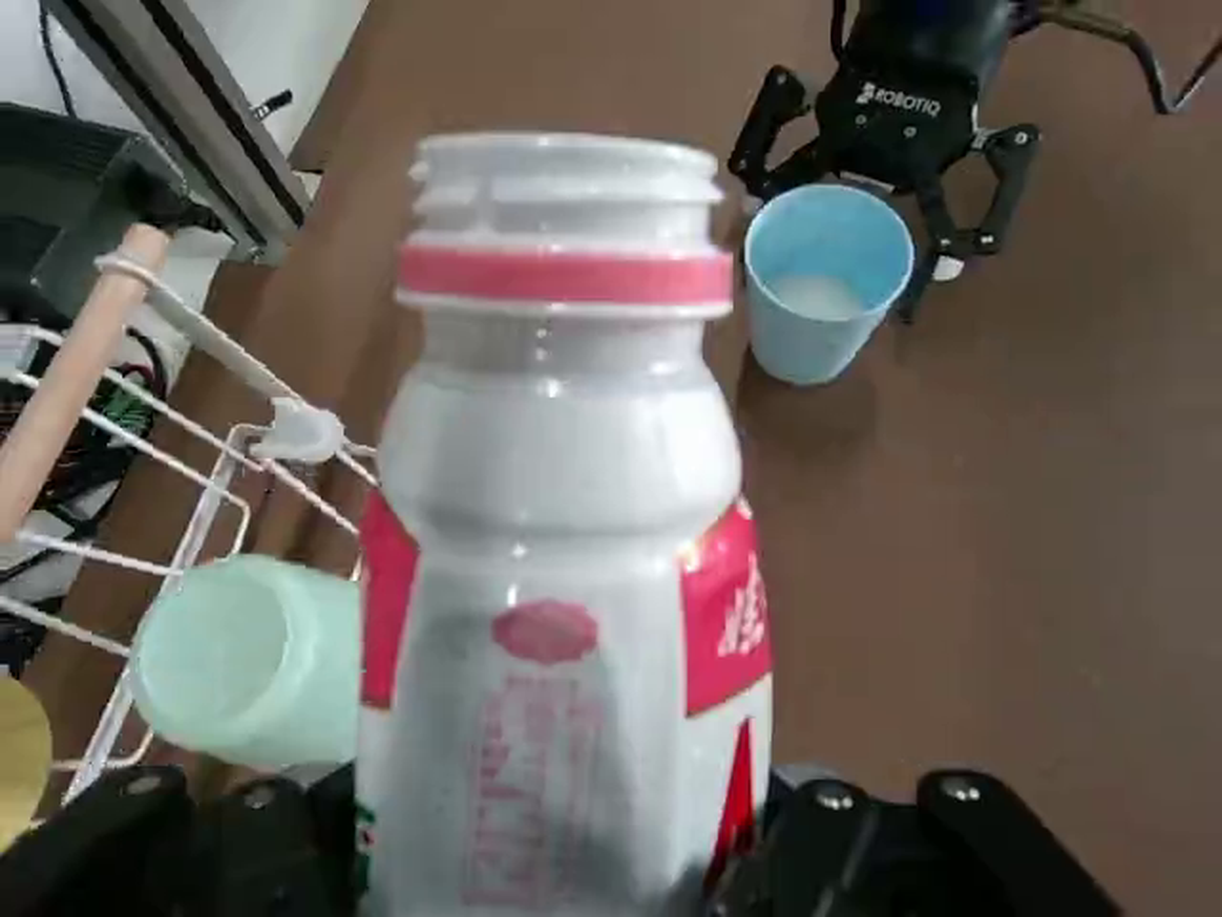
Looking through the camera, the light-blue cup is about 14.8 inches away.
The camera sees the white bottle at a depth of 3.1 inches.
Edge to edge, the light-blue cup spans 2.9 inches.
